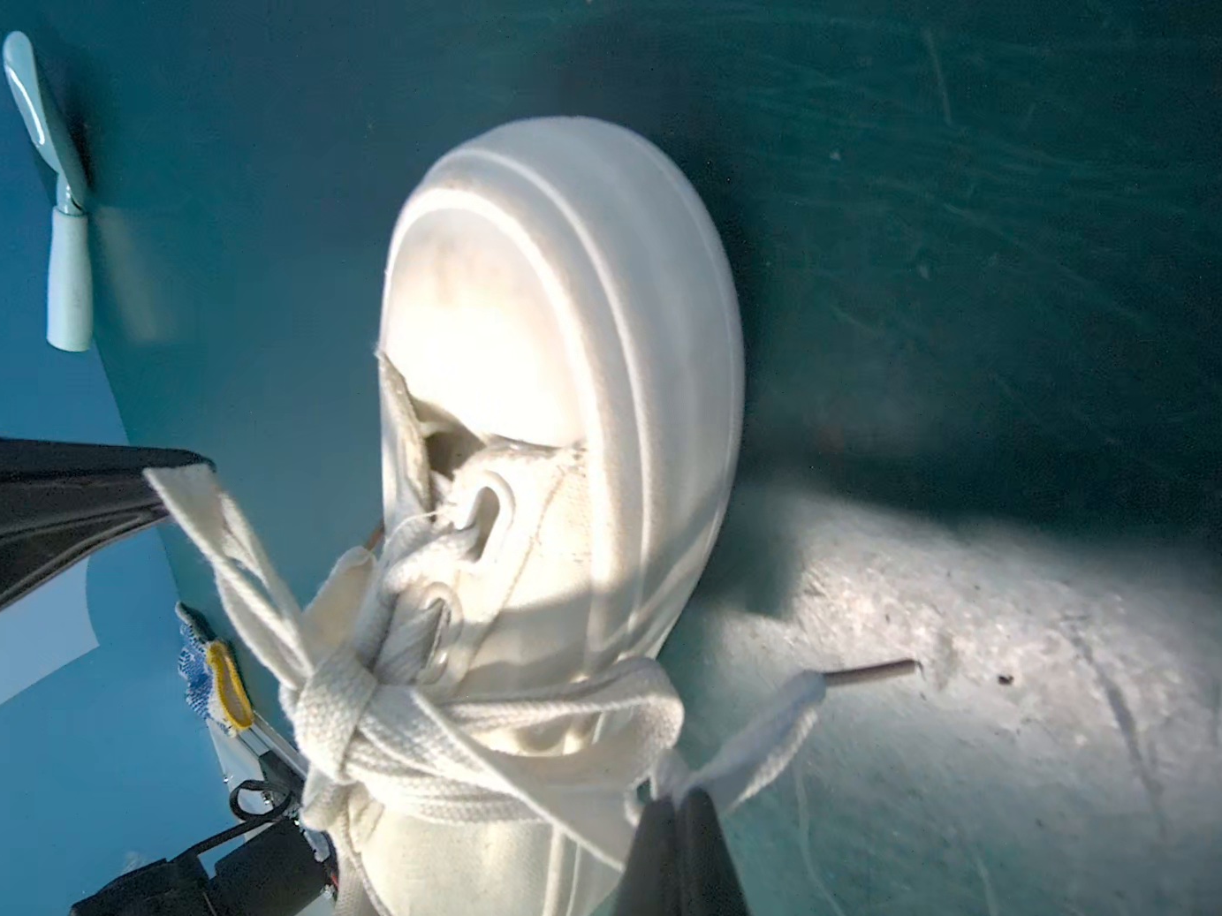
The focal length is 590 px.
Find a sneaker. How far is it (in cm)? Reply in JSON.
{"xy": [480, 700], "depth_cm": 12.9}
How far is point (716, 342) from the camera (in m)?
0.12
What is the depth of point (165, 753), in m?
0.64
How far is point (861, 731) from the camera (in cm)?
14.5
